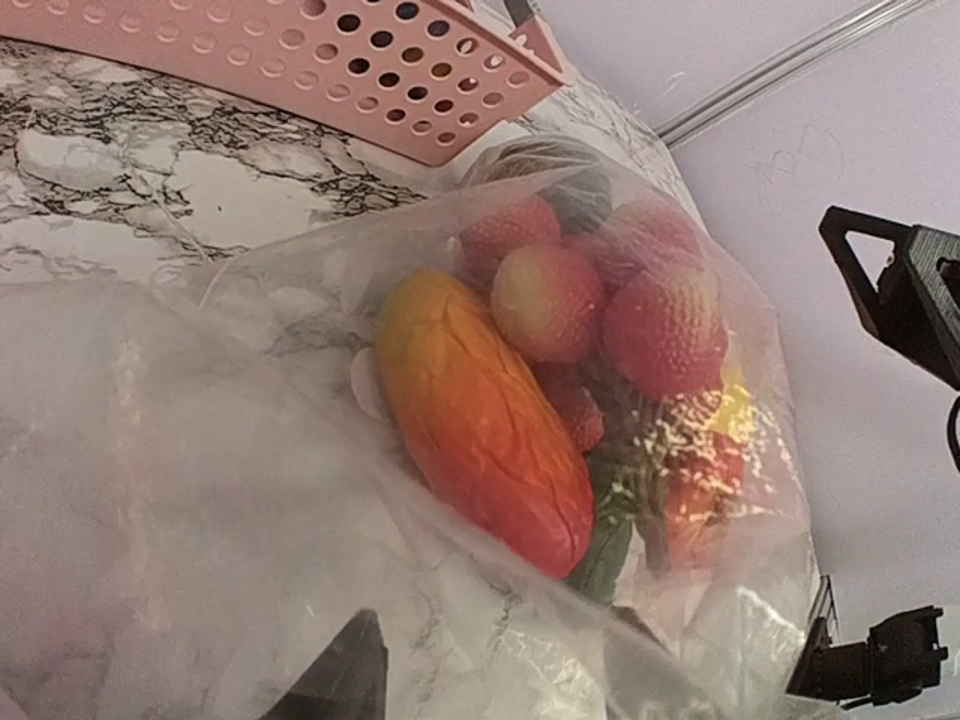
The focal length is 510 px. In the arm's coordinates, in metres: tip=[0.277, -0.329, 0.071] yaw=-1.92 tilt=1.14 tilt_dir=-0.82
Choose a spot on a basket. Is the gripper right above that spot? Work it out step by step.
Basket: at (408, 75)
Going straight down, the gripper lands at: (347, 626)
Gap right in the picture ≈ -0.028 m (measured in the arm's xy plane; from this camera angle, the point appears right of the landing spot)
Gap up in the picture ≈ 0.192 m
Picture right, in the arm's axes = (cos(yaw), sin(yaw)) = (cos(-1.92), sin(-1.92)) = (-0.342, -0.940)
Picture up, in the arm's axes = (-sin(yaw), cos(yaw)) = (0.940, -0.342)
Move = gap right × picture right + gap up × picture up = -0.028 × (-0.342, -0.940) + 0.192 × (0.940, -0.342) = (0.190, -0.039) m
New position = tip + move = (0.277, -0.329) + (0.190, -0.039) = (0.467, -0.368) m
Distance to move = √(0.190² + (-0.039)²) = 0.194 m
Lined up (within 0.02 m)? 0.194 ≥ 0.02, so no
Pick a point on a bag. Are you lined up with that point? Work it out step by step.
Bag: at (258, 458)
Going straight down, the gripper lands at: (347, 626)
Gap right in the picture ≈ -0.033 m
Gap up in the picture ≈ 0.046 m
Picture right, in the arm's axes = (cos(yaw), sin(yaw)) = (cos(-1.92), sin(-1.92)) = (-0.342, -0.940)
Picture up, in the arm's axes = (-sin(yaw), cos(yaw)) = (0.940, -0.342)
Move = gap right × picture right + gap up × picture up = -0.033 × (-0.342, -0.940) + 0.046 × (0.940, -0.342) = (0.055, 0.015) m
New position = tip + move = (0.277, -0.329) + (0.055, 0.015) = (0.332, -0.314) m
Distance to move = √(0.055² + 0.015²) = 0.057 m
Lined up (within 0.02 m)? 0.057 ≥ 0.02, so no
